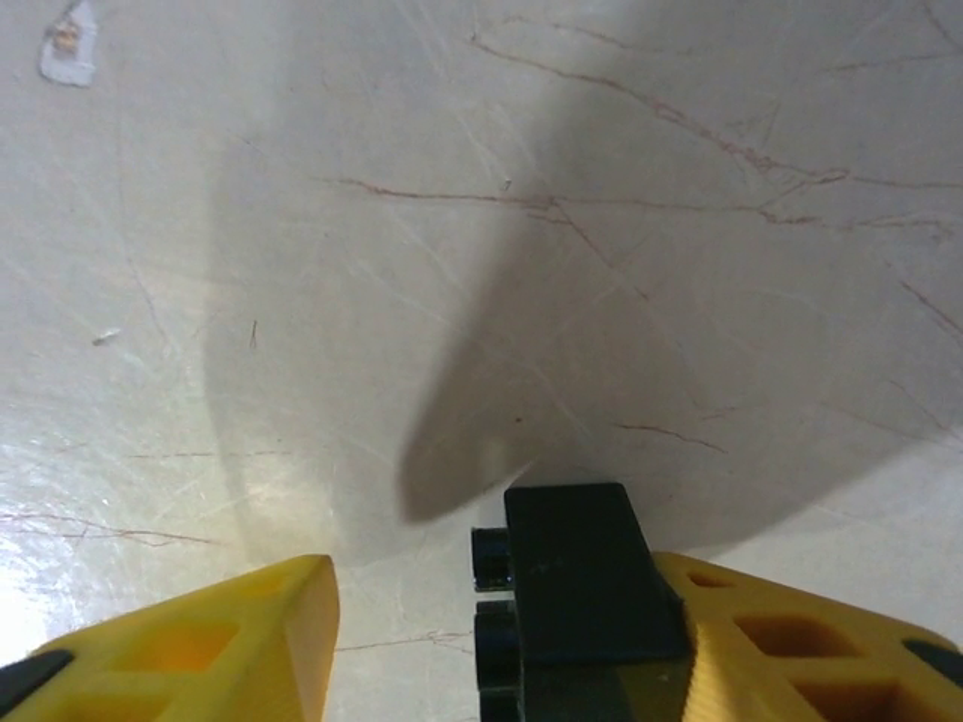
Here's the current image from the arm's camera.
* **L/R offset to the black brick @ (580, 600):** right 1.1 centimeters
